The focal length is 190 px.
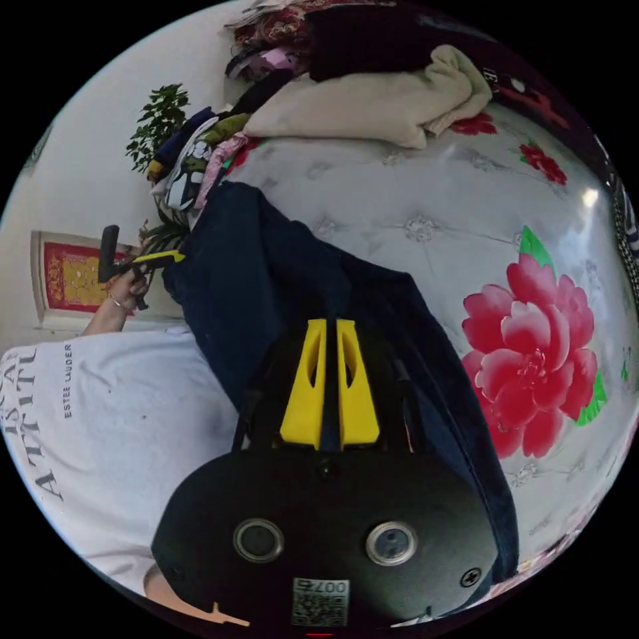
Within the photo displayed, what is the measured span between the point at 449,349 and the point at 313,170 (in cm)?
33.9

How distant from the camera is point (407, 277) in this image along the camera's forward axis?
172mm

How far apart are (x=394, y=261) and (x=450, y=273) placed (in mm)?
62

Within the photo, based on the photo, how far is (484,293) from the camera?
0.467 feet

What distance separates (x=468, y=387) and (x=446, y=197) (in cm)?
21.1

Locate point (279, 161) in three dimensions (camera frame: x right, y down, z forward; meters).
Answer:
(-0.093, -0.362, 0.307)

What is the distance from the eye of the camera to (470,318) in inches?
5.82

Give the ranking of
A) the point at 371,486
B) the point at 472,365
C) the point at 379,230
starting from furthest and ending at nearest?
the point at 379,230 > the point at 472,365 > the point at 371,486

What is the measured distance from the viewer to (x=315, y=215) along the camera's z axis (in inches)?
9.69

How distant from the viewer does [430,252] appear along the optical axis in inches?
6.69

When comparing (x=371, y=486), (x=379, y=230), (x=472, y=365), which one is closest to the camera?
(x=371, y=486)

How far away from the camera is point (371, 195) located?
20.5 centimetres

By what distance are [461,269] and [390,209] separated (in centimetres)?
11.0

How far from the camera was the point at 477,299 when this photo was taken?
0.145m

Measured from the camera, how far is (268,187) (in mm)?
311

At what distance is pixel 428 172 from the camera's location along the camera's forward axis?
16.9cm

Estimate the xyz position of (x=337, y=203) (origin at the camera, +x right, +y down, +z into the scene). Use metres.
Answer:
(0.022, -0.174, 0.229)

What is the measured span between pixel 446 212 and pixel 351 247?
0.124 m

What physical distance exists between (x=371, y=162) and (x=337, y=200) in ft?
0.272

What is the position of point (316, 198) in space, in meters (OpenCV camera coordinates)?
(-0.008, -0.199, 0.248)

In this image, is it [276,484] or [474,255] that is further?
[474,255]

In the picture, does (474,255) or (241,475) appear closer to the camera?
(241,475)
